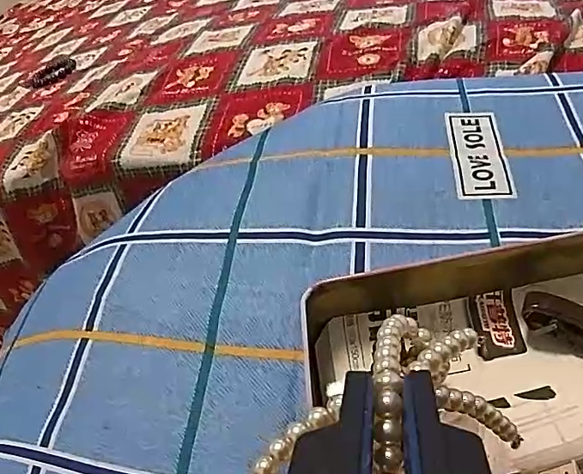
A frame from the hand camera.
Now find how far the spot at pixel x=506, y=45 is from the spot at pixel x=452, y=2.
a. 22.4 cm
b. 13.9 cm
b
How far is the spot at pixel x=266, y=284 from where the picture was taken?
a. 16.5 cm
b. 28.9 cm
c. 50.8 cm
b
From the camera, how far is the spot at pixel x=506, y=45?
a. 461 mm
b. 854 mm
a
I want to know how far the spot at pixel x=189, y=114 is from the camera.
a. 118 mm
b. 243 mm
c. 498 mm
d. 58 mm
c
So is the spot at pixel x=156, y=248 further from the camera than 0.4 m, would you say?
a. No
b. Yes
a
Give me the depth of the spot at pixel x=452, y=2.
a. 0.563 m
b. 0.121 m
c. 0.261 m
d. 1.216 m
a
